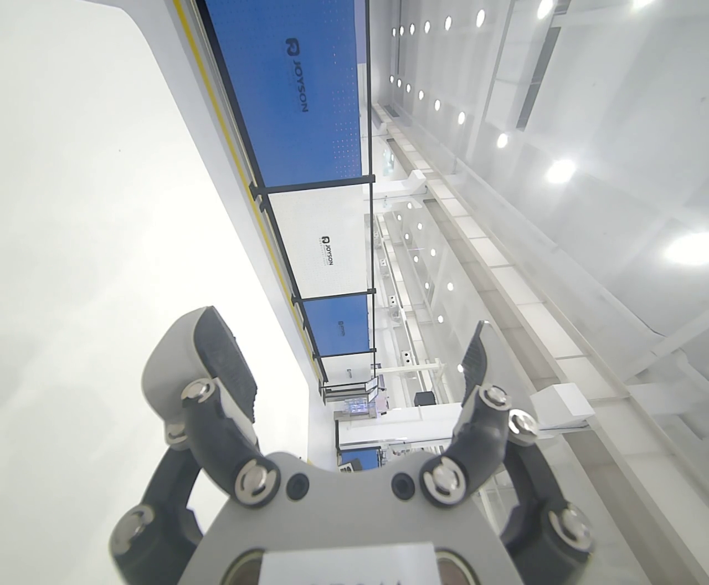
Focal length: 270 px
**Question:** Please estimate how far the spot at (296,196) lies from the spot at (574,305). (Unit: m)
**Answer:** 4.45m

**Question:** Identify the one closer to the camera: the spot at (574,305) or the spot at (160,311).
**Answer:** the spot at (160,311)

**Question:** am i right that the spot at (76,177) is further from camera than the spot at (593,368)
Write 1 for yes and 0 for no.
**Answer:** 0

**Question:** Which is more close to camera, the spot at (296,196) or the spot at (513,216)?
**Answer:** the spot at (296,196)

